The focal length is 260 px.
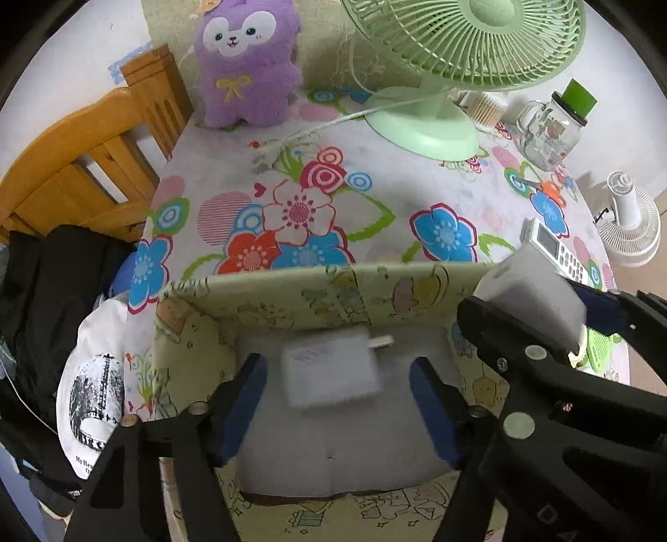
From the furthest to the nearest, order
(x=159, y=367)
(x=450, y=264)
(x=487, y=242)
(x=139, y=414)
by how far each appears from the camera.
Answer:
(x=487, y=242)
(x=139, y=414)
(x=450, y=264)
(x=159, y=367)

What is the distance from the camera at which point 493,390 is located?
13.2 centimetres

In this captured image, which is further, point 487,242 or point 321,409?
point 487,242

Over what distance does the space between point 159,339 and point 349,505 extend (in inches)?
6.03

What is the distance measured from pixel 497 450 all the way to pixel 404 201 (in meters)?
0.24

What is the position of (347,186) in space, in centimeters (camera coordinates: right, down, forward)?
(1.2, -10.7, 24.5)

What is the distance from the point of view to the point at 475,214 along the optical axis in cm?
24.7

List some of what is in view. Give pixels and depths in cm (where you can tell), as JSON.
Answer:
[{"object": "wooden chair", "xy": [84, 174]}, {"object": "yellow-green cartoon-print box", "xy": [325, 292], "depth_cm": 11.5}, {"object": "purple plush", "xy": [246, 76]}]

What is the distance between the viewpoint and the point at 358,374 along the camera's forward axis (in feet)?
0.50

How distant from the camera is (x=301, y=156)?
257 millimetres

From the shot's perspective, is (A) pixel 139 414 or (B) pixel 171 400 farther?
(A) pixel 139 414

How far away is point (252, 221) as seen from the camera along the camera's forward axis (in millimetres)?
226

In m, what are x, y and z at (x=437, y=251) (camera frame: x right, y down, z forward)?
(0.095, -0.038, 0.227)

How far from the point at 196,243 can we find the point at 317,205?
122 millimetres

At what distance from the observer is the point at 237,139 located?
0.870ft

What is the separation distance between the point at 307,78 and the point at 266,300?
1.242 ft

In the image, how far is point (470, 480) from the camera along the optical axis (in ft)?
0.14

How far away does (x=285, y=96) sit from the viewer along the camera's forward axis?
249mm
